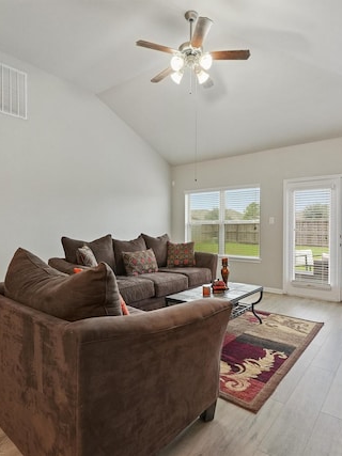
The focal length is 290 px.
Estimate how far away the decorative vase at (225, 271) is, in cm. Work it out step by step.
Edge pixels: (223, 257), (226, 285)
Actual size ≈ 32.8 cm
Apparent size = √((226 - 223)² + (285 - 257)²) = 28 px
Depth = focal length × actual size / apparent size = 290 × 32.8 / 28 = 339.7 cm
